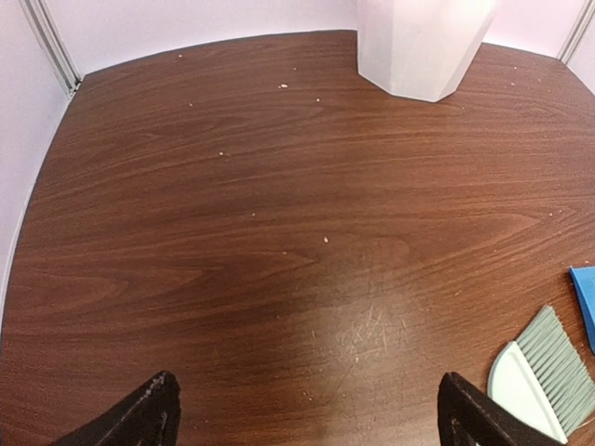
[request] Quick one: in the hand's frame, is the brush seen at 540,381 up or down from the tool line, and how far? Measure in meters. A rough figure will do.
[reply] Go 0.12 m down.
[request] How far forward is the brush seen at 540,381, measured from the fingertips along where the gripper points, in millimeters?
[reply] Something like 72 mm.
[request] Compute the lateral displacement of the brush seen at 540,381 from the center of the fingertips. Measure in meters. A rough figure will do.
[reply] Best guess: 0.21 m right.
